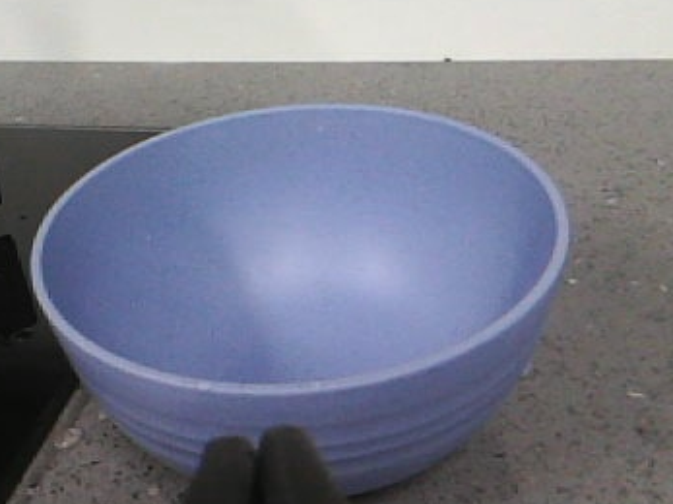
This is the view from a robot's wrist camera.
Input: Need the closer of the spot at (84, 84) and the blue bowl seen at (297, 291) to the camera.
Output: the blue bowl seen at (297, 291)
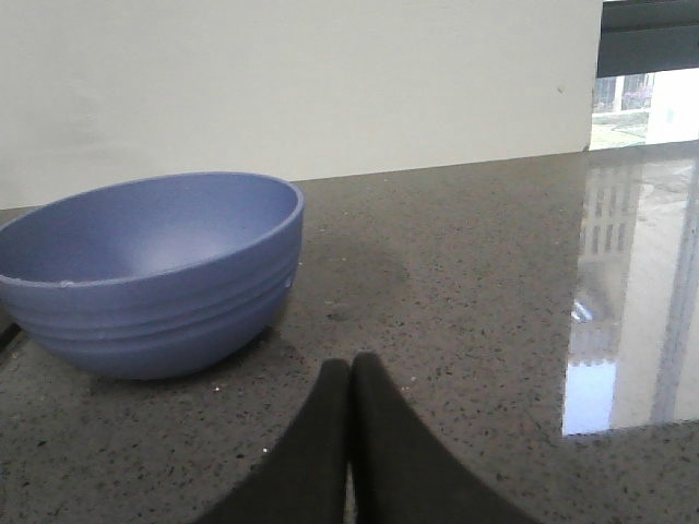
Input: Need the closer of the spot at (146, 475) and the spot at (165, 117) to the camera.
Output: the spot at (146, 475)
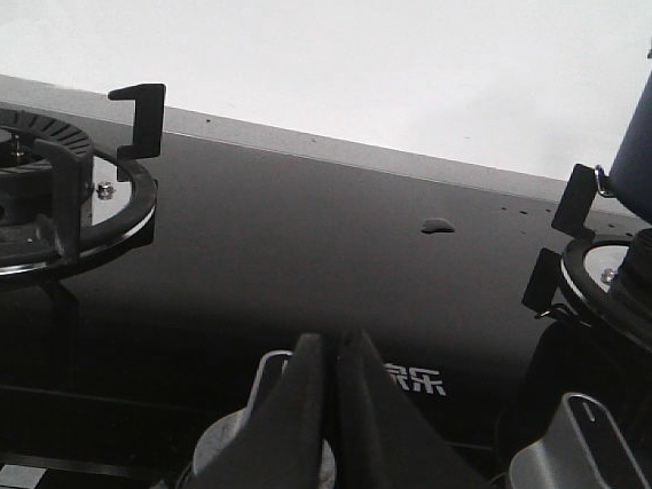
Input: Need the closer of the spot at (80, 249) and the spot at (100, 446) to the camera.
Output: the spot at (100, 446)
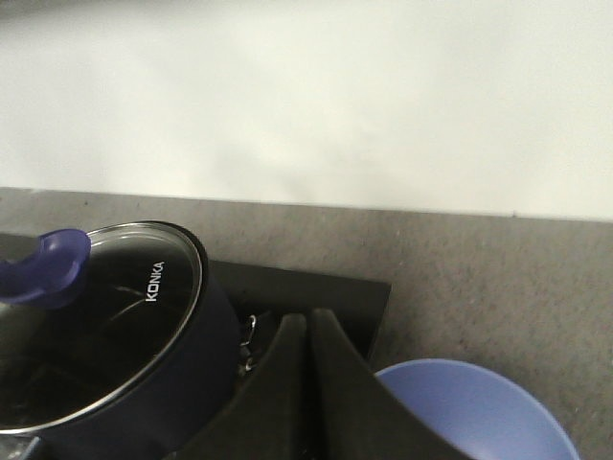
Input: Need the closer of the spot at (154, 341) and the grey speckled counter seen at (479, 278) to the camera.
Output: the spot at (154, 341)
